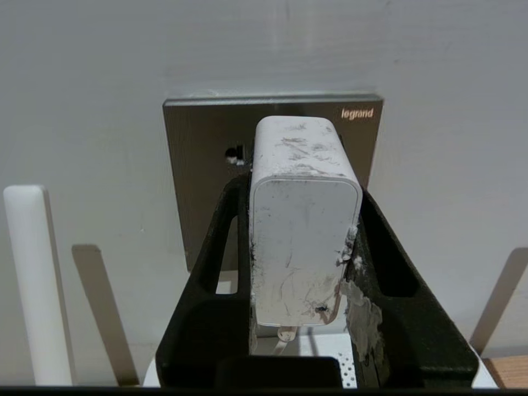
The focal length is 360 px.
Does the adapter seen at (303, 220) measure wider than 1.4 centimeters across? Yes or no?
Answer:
Yes.
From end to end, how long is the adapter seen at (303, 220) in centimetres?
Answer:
7.7
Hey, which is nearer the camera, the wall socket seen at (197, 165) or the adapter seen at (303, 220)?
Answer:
adapter
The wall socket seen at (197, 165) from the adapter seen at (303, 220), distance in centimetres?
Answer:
6.7
